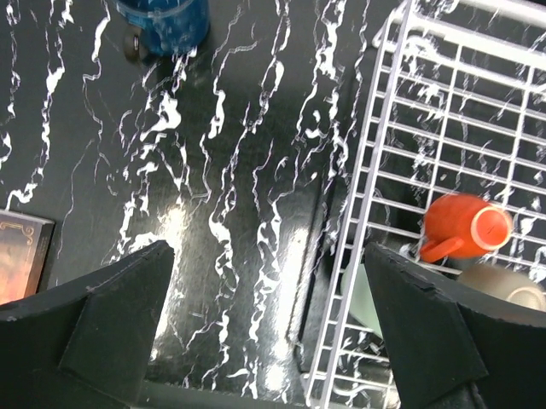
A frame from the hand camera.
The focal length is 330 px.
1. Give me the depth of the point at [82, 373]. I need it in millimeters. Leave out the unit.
79
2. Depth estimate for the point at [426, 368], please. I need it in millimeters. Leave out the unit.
92
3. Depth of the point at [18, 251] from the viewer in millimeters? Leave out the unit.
326
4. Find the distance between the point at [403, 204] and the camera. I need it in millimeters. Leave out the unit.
382
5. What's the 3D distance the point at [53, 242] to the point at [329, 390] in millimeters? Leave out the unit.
312
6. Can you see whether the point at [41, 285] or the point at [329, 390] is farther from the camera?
point at [41, 285]
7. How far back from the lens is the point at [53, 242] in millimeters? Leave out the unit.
349
